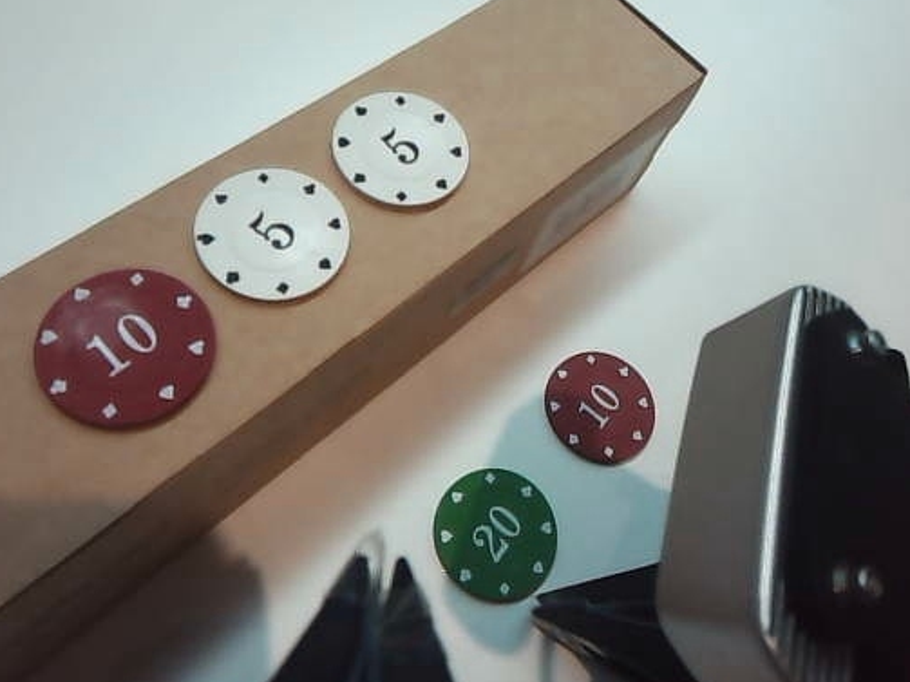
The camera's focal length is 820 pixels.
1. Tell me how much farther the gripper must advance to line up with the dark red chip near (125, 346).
9.0 centimetres
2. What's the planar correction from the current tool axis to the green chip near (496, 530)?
right by 2.0 centimetres; down by 11.5 centimetres
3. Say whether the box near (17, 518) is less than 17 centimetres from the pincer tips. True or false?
true
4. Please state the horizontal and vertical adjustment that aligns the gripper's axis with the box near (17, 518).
left by 8.2 centimetres; down by 4.9 centimetres
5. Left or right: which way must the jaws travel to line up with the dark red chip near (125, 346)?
left
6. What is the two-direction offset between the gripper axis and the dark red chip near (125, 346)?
left by 6.7 centimetres; down by 2.9 centimetres
